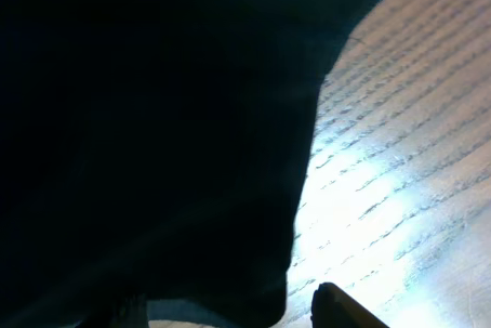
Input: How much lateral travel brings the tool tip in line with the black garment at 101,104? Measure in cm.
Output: 3.1 cm left.
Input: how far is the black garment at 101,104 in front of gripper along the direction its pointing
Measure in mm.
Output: Approximately 13 mm.
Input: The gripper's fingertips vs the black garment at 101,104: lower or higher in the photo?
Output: Lower.
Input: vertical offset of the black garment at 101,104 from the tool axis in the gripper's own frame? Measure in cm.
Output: 5.0 cm up.
